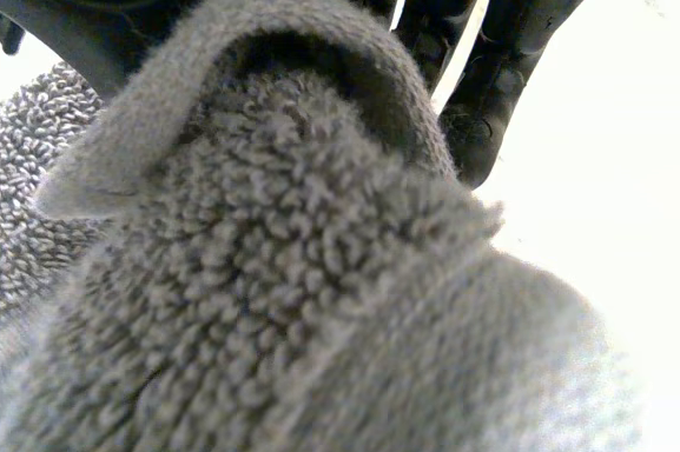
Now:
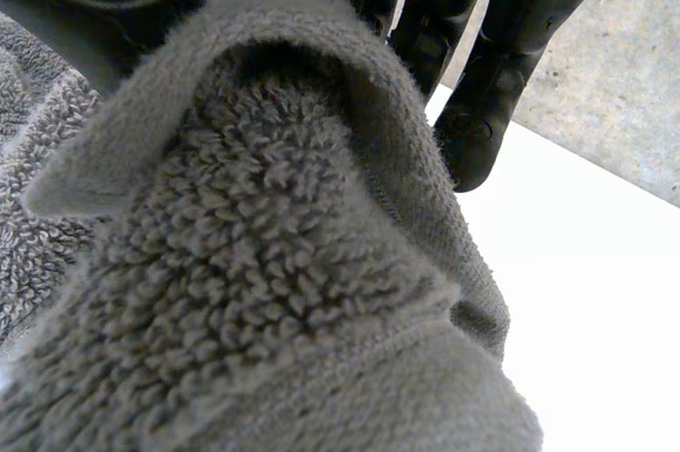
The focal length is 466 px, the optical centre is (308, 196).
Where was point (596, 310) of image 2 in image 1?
out of view
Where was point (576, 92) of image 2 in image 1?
[541, 260]
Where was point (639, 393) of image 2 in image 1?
out of view
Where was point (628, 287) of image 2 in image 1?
out of view
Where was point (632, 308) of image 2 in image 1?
out of view
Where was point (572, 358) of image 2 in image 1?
out of view
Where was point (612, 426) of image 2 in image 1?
out of view
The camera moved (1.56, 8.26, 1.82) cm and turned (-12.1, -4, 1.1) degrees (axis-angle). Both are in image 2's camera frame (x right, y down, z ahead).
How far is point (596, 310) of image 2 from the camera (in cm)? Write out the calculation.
Same point in image 1: out of view, so can't triangulate
Depth by eye: about 35.1 cm
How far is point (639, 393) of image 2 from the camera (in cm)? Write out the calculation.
Same point in image 1: out of view, so can't triangulate
Depth by eye: about 30.0 cm
